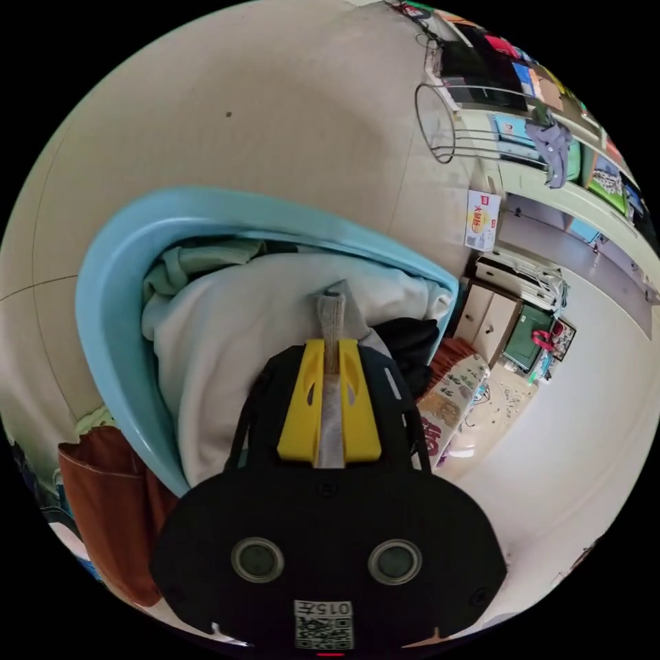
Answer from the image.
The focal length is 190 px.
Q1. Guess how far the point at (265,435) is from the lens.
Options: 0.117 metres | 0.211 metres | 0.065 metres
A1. 0.065 metres

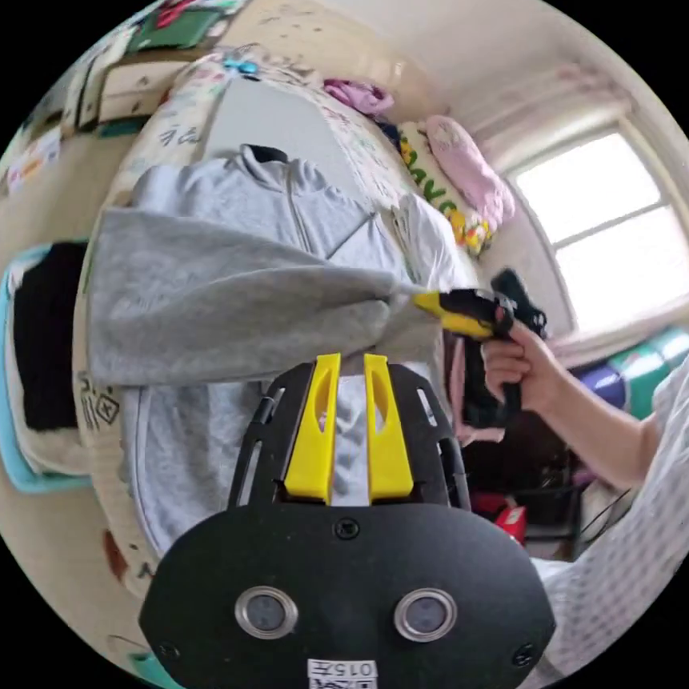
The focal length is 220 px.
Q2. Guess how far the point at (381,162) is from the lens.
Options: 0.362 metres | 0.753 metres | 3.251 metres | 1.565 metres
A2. 0.753 metres

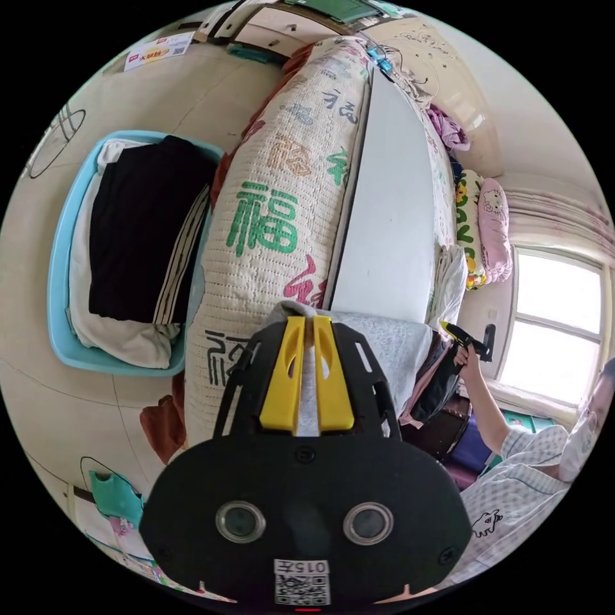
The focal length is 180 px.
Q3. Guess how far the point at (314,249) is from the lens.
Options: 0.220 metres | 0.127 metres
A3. 0.220 metres

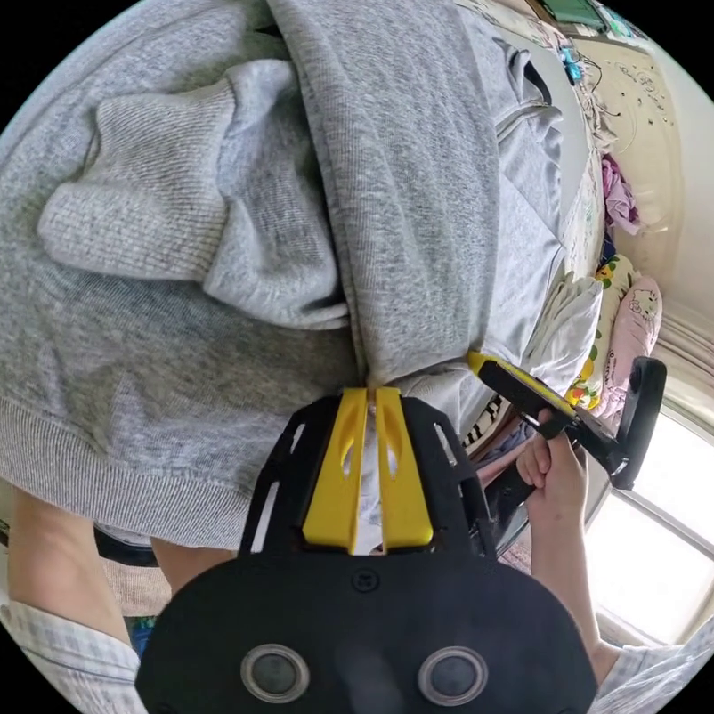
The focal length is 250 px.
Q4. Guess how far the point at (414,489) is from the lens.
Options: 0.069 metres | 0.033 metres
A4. 0.069 metres

